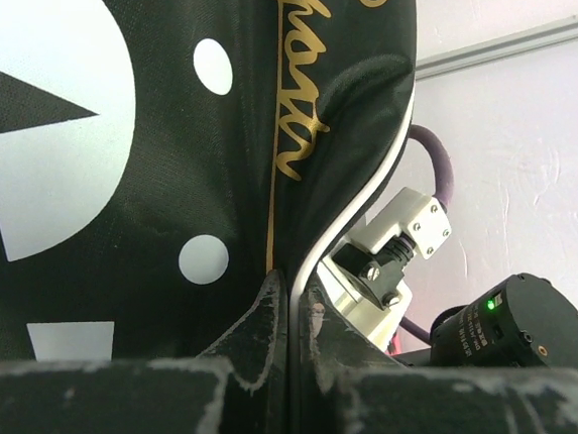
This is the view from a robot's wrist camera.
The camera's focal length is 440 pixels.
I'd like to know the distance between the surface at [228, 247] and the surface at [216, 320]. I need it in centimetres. 2.9
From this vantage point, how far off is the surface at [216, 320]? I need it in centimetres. 17.2
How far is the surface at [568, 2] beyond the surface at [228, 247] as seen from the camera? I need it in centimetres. 47.4
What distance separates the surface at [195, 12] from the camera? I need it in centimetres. 16.2
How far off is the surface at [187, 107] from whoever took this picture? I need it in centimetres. 16.5
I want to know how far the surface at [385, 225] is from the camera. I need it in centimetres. 15.9
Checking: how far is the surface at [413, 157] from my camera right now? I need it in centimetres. 81.6
